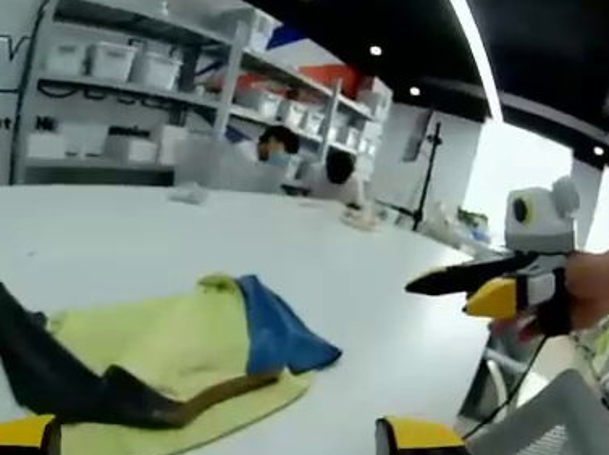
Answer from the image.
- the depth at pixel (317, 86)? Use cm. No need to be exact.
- 353cm
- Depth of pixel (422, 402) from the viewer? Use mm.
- 376mm
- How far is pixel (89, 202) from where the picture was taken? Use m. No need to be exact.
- 0.79m
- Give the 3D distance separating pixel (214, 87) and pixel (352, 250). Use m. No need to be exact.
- 2.36m
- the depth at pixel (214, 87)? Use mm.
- 2793mm
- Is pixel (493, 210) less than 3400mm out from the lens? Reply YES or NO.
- NO
